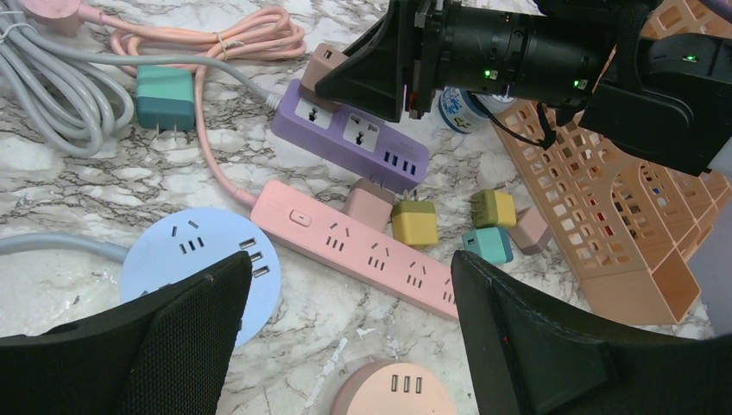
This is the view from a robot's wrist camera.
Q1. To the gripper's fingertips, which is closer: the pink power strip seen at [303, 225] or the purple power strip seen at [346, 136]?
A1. The pink power strip

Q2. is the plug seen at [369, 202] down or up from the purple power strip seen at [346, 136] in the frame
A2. Down

